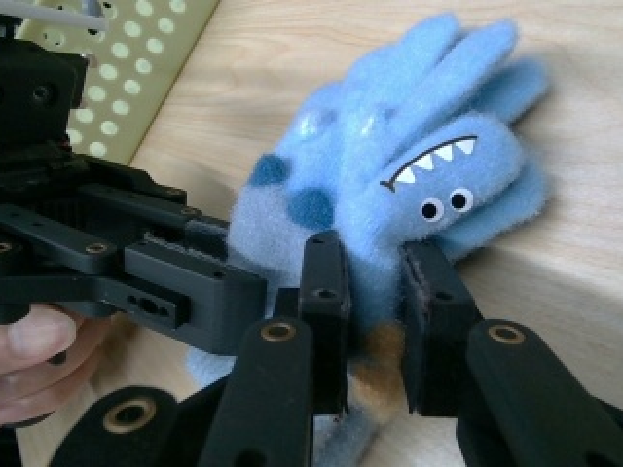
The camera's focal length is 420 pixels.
1. Say how much deeper the surface at 195,137 sits than the surface at 509,257.
a) 0.090 m b) 0.136 m
b
